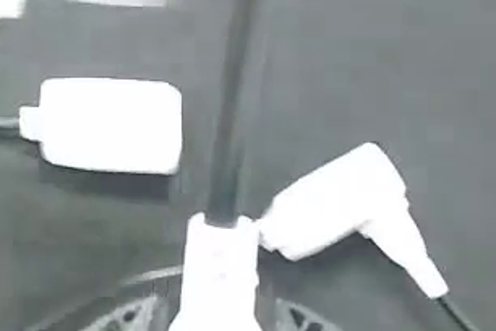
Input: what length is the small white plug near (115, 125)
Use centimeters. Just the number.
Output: 5.9
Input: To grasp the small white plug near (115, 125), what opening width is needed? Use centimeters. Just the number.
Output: 3.4
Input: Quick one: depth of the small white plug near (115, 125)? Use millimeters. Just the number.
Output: 267
